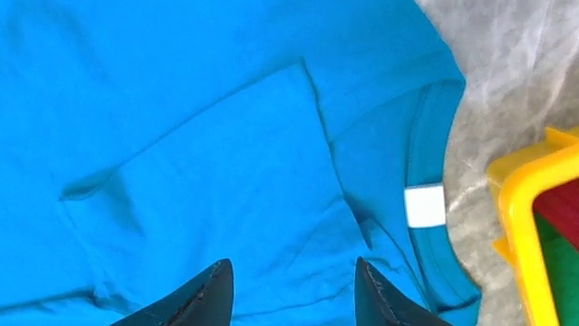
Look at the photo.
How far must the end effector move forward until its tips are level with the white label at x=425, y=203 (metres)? I'd say 0.092 metres.
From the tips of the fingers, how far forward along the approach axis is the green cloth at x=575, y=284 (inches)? 1.8 inches or so.
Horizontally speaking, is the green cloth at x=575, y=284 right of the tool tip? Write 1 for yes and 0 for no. 1
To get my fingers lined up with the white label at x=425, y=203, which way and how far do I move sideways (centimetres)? My estimate is 7.6 centimetres right.
